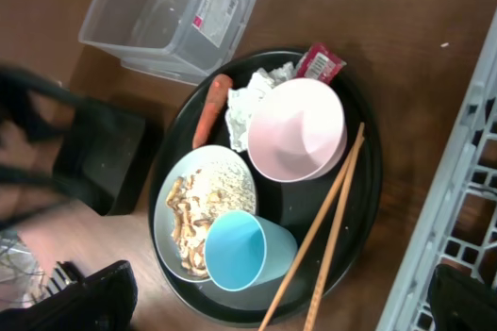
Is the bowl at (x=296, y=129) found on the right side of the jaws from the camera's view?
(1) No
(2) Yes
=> 2
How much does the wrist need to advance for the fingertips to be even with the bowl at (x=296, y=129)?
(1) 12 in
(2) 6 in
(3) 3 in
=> 1
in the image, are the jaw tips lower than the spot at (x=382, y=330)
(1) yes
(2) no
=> 2
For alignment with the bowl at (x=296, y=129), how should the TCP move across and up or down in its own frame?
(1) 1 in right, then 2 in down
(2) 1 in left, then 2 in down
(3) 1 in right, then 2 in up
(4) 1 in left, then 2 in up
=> 1
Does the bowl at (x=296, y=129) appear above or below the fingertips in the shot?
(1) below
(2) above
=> 2
